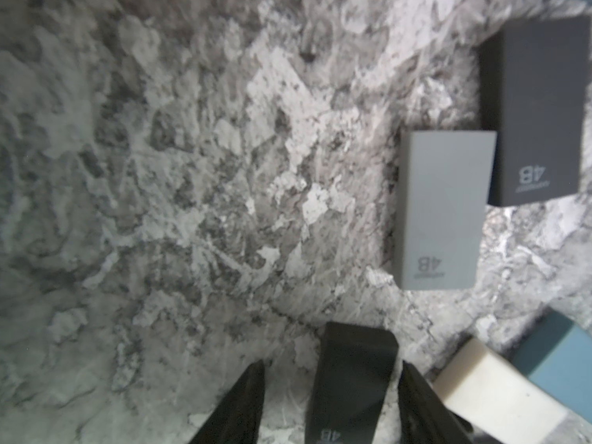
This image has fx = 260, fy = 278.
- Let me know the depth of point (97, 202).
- Maybe 8.6cm.
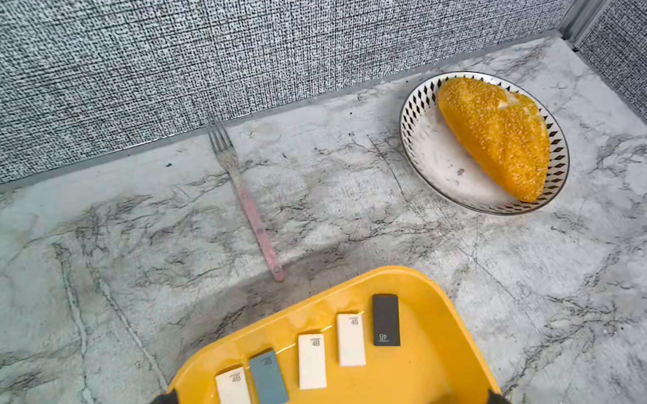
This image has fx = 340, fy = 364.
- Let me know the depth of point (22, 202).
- Maybe 37.3cm.
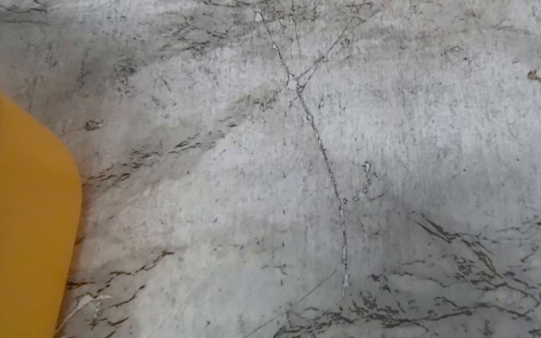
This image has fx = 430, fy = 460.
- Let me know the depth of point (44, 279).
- Maybe 18.6cm.
